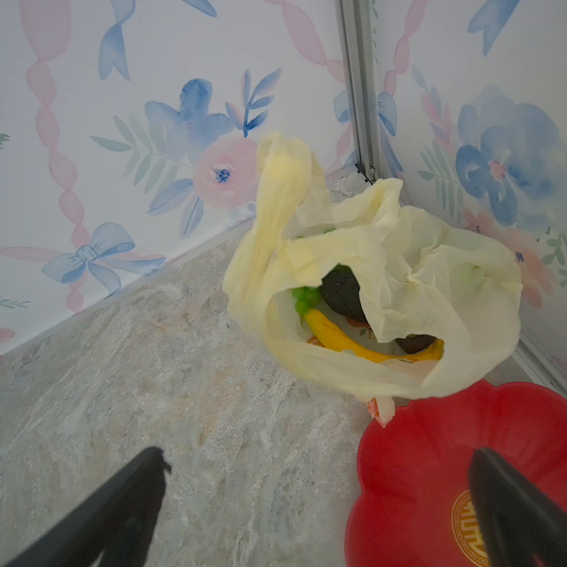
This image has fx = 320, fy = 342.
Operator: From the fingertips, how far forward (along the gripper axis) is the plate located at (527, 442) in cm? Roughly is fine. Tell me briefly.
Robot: About 16 centimeters.
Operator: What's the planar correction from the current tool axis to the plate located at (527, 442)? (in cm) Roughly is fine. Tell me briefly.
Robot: It's 20 centimeters to the right and 19 centimeters down.
